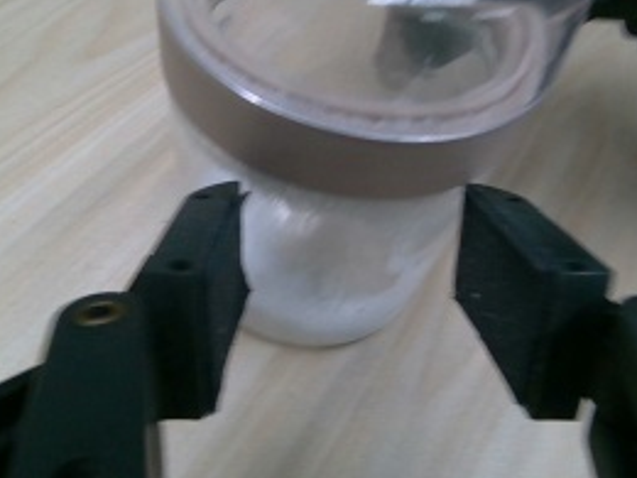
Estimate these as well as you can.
### Does point (x=6, y=354) sit beyond the 81 millimeters mark from the camera?
yes

### Report the depth value at point (x=133, y=123). [millimeters] Tell me briefly.
198 millimeters, roughly.

### Point (x=172, y=440) vs point (x=238, y=113): how much deeper into the scene is the first in millimeters? Tell me briefly.
Around 29 millimeters deeper.

### which of point (x=601, y=121) and point (x=94, y=265) does the camera see from farther away
Tell me briefly.
Looks like point (x=601, y=121).

### What's the depth to point (x=611, y=140) in millimeters? Answer in a sentence.
That's 231 millimeters.

